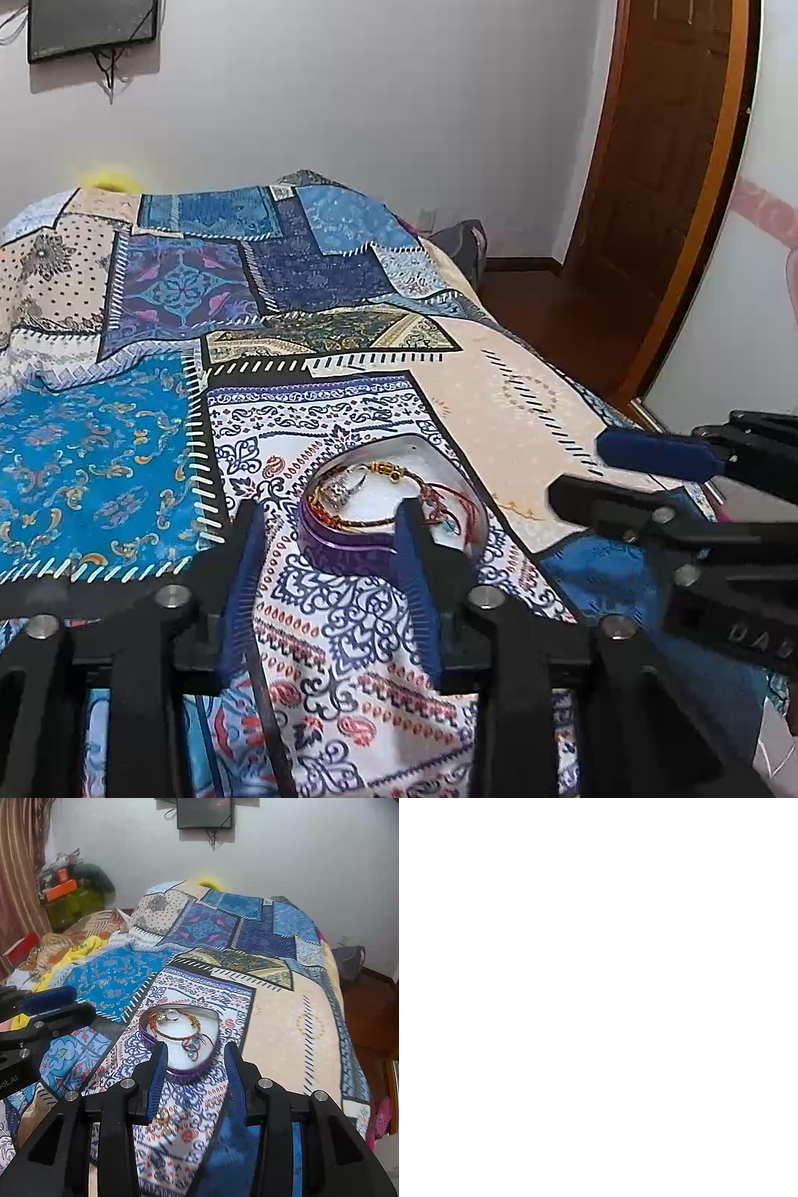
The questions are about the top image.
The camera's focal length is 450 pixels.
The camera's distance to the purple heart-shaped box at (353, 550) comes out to 0.213 metres.
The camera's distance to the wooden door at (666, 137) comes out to 1.404 metres.
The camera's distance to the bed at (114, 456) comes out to 0.267 metres.
